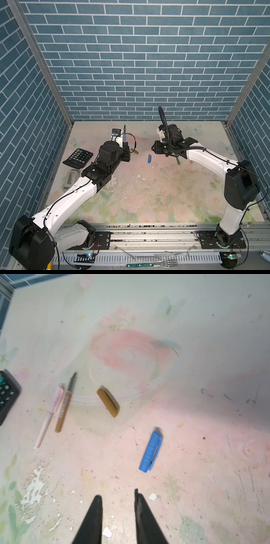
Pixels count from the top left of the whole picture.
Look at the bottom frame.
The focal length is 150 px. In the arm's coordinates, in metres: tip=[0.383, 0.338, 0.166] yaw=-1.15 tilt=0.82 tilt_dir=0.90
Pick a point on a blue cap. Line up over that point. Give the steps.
Blue cap: pixel (151, 452)
Going straight down, the gripper lands at: (159, 475)
Offset right in the picture ≈ -0.007 m
Offset up in the picture ≈ 0.031 m
Picture right, in the arm's axes = (cos(yaw), sin(yaw)) = (cos(-1.15), sin(-1.15)) = (0.408, -0.913)
Picture up, in the arm's axes = (-sin(yaw), cos(yaw)) = (0.913, 0.408)
Move = offset right × picture right + offset up × picture up = -0.007 × (0.408, -0.913) + 0.031 × (0.913, 0.408) = (0.025, 0.019) m
Goal = tip + move = (0.383, 0.338) + (0.025, 0.019) = (0.408, 0.357) m
Distance to move = √(0.025² + 0.019²) = 0.031 m
Lined up to begin with (within 0.02 m)? 0.031 ≥ 0.02, so no
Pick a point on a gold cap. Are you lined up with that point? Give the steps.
Gold cap: pixel (107, 401)
Going straight down, the gripper lands at: (159, 475)
Offset right in the picture ≈ -0.078 m
Offset up in the picture ≈ 0.113 m
Picture right, in the arm's axes = (cos(yaw), sin(yaw)) = (cos(-1.15), sin(-1.15)) = (0.408, -0.913)
Picture up, in the arm's axes = (-sin(yaw), cos(yaw)) = (0.913, 0.408)
Move = offset right × picture right + offset up × picture up = -0.078 × (0.408, -0.913) + 0.113 × (0.913, 0.408) = (0.071, 0.117) m
Goal = tip + move = (0.383, 0.338) + (0.071, 0.117) = (0.454, 0.455) m
Distance to move = √(0.071² + 0.117²) = 0.137 m
Lined up (within 0.02 m)? 0.137 ≥ 0.02, so no
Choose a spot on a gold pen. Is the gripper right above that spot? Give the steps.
Gold pen: pixel (65, 407)
Going straight down, the gripper lands at: (159, 475)
Offset right in the picture ≈ -0.180 m
Offset up in the picture ≈ 0.117 m
Picture right, in the arm's axes = (cos(yaw), sin(yaw)) = (cos(-1.15), sin(-1.15)) = (0.408, -0.913)
Picture up, in the arm's axes = (-sin(yaw), cos(yaw)) = (0.913, 0.408)
Move = offset right × picture right + offset up × picture up = -0.180 × (0.408, -0.913) + 0.117 × (0.913, 0.408) = (0.033, 0.212) m
Goal = tip + move = (0.383, 0.338) + (0.033, 0.212) = (0.416, 0.550) m
Distance to move = √(0.033² + 0.212²) = 0.215 m
Lined up (within 0.02 m)? 0.215 ≥ 0.02, so no
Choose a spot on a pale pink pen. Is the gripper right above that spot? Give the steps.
Pale pink pen: pixel (49, 416)
Going straight down, the gripper lands at: (159, 475)
Offset right in the picture ≈ -0.223 m
Offset up in the picture ≈ 0.104 m
Picture right, in the arm's axes = (cos(yaw), sin(yaw)) = (cos(-1.15), sin(-1.15)) = (0.408, -0.913)
Picture up, in the arm's axes = (-sin(yaw), cos(yaw)) = (0.913, 0.408)
Move = offset right × picture right + offset up × picture up = -0.223 × (0.408, -0.913) + 0.104 × (0.913, 0.408) = (0.004, 0.246) m
Goal = tip + move = (0.383, 0.338) + (0.004, 0.246) = (0.387, 0.584) m
Distance to move = √(0.004² + 0.246²) = 0.246 m
Lined up (within 0.02 m)? 0.246 ≥ 0.02, so no
